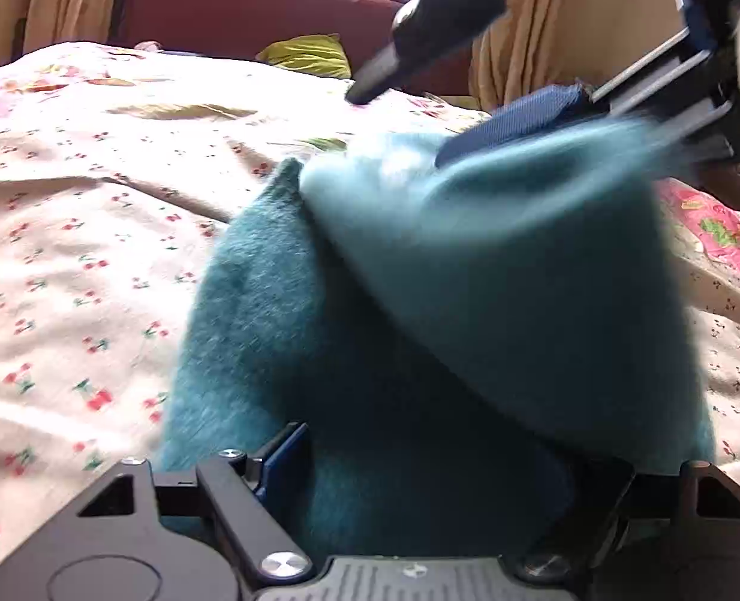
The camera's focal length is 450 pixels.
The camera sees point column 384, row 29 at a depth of 66.7 in.
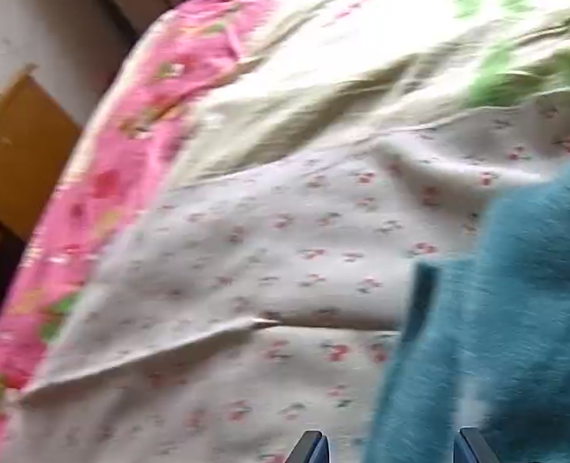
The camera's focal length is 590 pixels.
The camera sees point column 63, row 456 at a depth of 17.9 in.
